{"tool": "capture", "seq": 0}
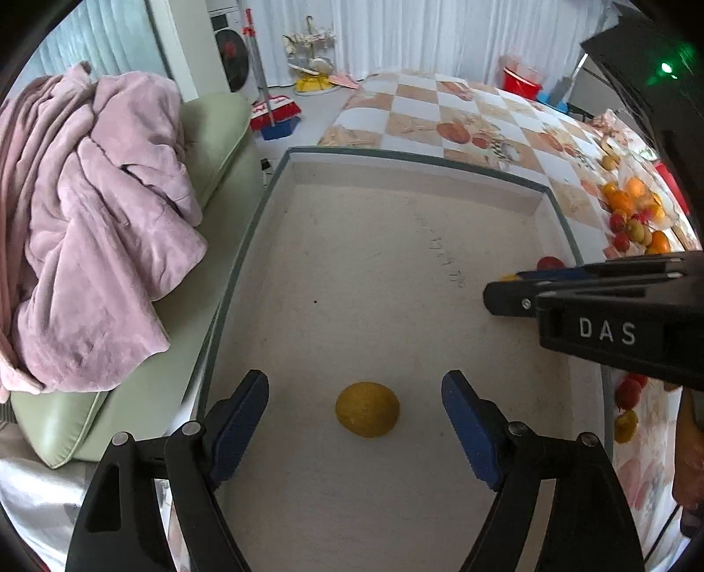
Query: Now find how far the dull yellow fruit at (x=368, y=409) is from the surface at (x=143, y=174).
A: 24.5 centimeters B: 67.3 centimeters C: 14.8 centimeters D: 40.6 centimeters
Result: D: 40.6 centimeters
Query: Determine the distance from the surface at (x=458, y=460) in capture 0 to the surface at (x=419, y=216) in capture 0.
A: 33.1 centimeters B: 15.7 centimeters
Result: B: 15.7 centimeters
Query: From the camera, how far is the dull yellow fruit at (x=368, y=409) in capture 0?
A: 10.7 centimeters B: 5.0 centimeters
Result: A: 10.7 centimeters
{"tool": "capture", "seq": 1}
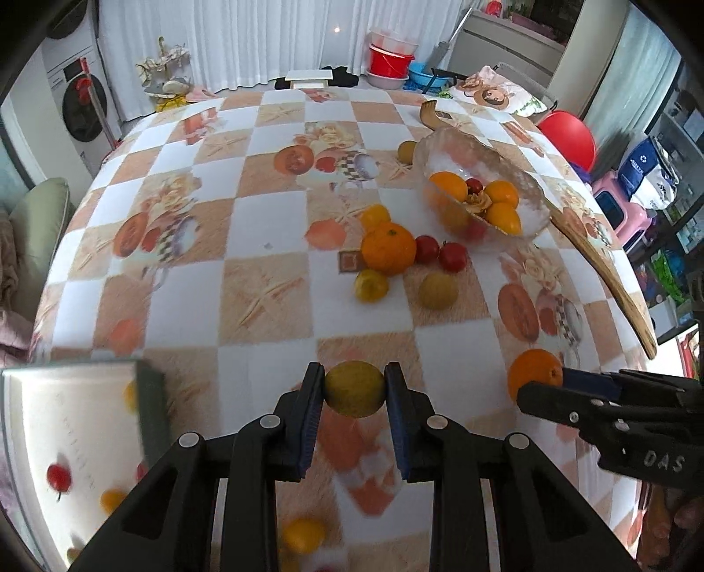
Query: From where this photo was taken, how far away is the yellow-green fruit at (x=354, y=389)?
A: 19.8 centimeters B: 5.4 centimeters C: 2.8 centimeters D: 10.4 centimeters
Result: D: 10.4 centimeters
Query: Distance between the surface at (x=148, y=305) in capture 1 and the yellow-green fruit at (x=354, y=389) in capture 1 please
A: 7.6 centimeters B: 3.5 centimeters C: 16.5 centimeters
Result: C: 16.5 centimeters
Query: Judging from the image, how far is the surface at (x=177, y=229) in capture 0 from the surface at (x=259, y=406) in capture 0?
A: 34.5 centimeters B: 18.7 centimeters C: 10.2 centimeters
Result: A: 34.5 centimeters
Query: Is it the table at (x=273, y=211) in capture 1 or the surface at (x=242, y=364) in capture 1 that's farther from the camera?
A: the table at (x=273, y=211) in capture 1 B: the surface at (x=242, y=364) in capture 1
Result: A: the table at (x=273, y=211) in capture 1
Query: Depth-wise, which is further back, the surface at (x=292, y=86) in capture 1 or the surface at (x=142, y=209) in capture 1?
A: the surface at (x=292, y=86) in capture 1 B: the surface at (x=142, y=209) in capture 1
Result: A: the surface at (x=292, y=86) in capture 1
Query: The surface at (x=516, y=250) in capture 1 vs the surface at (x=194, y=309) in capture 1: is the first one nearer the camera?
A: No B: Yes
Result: A: No
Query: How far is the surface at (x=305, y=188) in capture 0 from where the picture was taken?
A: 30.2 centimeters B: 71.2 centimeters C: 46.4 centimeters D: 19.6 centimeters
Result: D: 19.6 centimeters
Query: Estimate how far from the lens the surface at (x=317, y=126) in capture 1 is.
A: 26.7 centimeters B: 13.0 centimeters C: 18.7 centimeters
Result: A: 26.7 centimeters
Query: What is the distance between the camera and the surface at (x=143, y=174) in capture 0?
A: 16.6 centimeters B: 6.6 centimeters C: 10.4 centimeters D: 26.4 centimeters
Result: D: 26.4 centimeters
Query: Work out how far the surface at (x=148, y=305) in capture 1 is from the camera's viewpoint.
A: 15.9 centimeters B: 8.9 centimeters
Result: A: 15.9 centimeters
